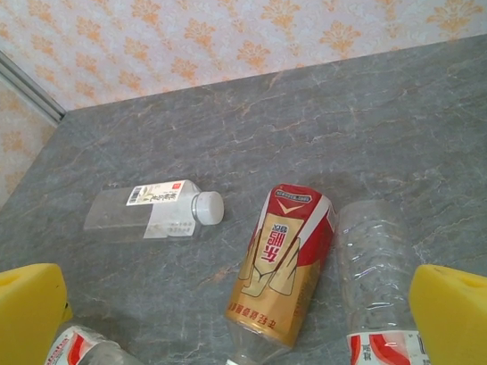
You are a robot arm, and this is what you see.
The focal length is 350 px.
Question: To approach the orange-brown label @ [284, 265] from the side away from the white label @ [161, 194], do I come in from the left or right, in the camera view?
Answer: right

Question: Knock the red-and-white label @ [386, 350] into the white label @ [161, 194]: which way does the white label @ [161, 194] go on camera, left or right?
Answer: left

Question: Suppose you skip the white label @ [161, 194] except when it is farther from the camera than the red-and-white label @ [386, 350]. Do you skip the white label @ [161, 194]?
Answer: no

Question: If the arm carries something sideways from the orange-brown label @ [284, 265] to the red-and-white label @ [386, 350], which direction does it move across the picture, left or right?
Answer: right

